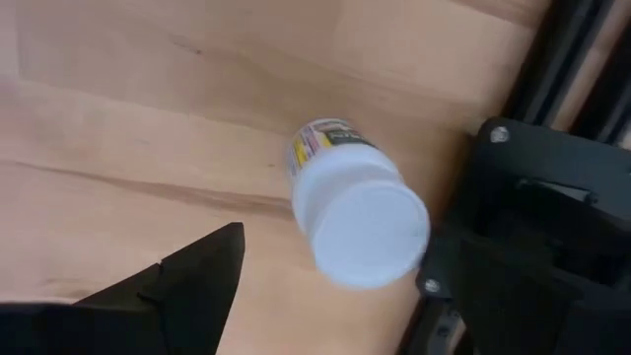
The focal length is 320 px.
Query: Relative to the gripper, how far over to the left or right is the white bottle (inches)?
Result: 0.2in to the right
